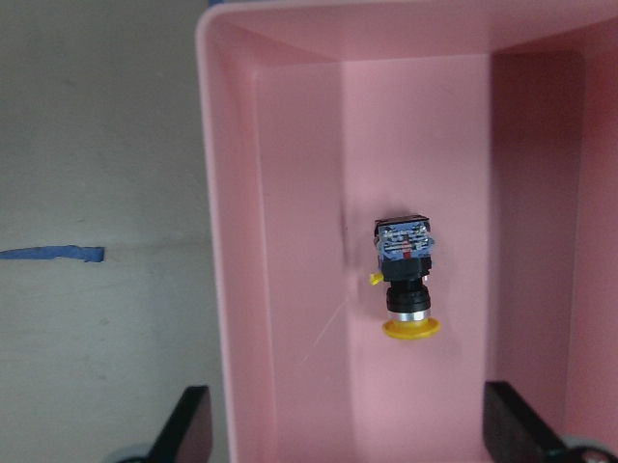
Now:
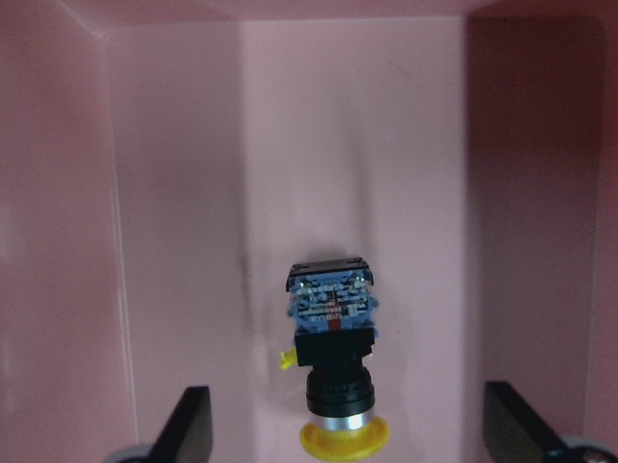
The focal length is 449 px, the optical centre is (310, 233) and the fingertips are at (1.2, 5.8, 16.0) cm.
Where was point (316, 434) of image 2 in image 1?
[392, 326]
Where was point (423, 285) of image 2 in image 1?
[461, 232]
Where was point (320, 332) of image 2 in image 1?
[398, 260]
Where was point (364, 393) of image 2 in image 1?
[425, 298]
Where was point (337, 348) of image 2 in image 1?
[408, 270]
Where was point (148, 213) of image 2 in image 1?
[280, 189]
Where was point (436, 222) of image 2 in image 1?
[471, 191]
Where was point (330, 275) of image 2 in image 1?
[404, 224]
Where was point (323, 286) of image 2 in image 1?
[399, 232]
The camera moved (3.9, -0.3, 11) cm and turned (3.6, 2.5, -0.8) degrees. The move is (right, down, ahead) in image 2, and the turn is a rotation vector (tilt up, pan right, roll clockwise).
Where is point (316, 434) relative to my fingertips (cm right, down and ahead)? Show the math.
Same point in image 1: (392, 326)
Lens distortion: small
Without the rotation = (392, 326) rotated by (-3.6, -2.5, 0.8) degrees = (371, 356)
Disparity in y = 356 - 434 = -78 px
Pixels from centre = 356 - 233 = 123 px
Depth = (focal length * move down - pixels from centre * move ahead) / disparity = (449 * (-0.3) - 123 * 11) / (-78) = (-134.7 - 1353) / (-78) = -1487.7 / (-78) = 19.1 cm
Right of the camera = (x - centre x) * depth / focal length = (316 - 310) * 19.1 / 449 = 0.3 cm
Down from the camera = (y - centre y) * depth / focal length = (434 - 233) * 19.1 / 449 = 8.6 cm
From the fingertips = (right, down, depth) - fingertips = (0.3, 8.6, 19.1) - (1.2, 5.8, 16.0) = (-0.9, 2.8, 3.1) cm
Between the fingers? no
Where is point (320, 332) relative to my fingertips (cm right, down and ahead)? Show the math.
Same point in image 1: (398, 260)
Lens distortion: small
Without the rotation = (398, 260) rotated by (-3.6, -2.5, 0.8) degrees = (378, 289)
Disparity in x = 378 - 320 = 58 px
Pixels from centre = 378 - 310 = 68 px
Depth = (focal length * move right - pixels from centre * move ahead) / disparity = (449 * 3.9 - 68 * 11) / 58 = (1751.1 - 748) / 58 = 1003.1 / 58 = 17.3 cm
Right of the camera = (x - centre x) * depth / focal length = (320 - 310) * 17.3 / 449 = 0.4 cm
Down from the camera = (y - centre y) * depth / focal length = (332 - 233) * 17.3 / 449 = 3.8 cm
From the fingertips = (right, down, depth) - fingertips = (0.4, 3.8, 17.3) - (1.2, 5.8, 16.0) = (-0.8, -2.0, 1.3) cm
Between the fingers? no
